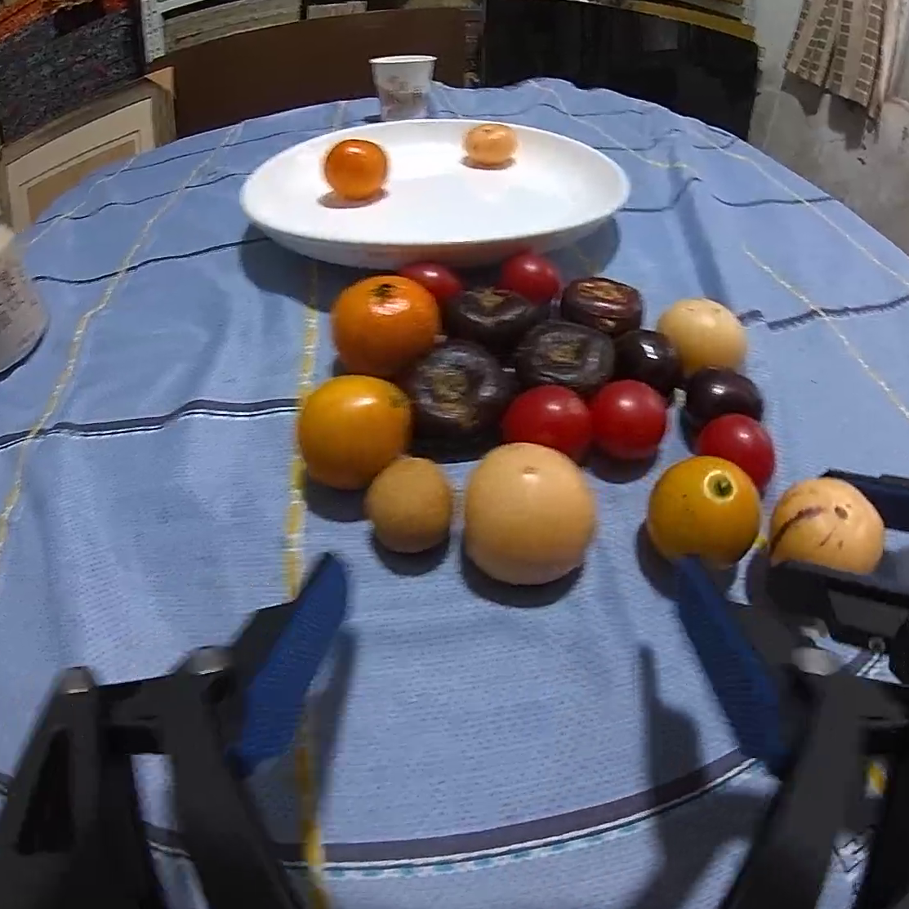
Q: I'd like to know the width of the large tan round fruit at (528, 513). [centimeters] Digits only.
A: 4
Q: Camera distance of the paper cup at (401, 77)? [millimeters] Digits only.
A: 452
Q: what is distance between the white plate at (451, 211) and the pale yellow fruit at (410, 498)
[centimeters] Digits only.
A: 23
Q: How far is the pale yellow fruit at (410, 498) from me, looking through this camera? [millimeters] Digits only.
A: 140
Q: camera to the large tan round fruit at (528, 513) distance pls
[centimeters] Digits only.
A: 13
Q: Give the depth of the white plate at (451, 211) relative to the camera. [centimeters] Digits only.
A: 31
